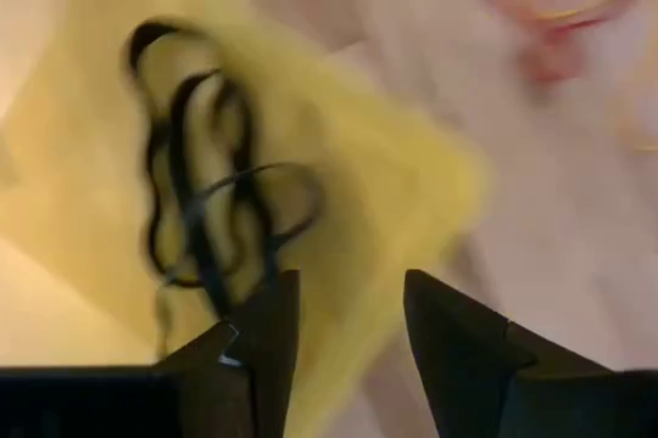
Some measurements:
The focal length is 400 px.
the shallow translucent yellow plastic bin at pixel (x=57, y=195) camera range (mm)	229
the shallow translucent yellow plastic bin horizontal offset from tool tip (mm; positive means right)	-167
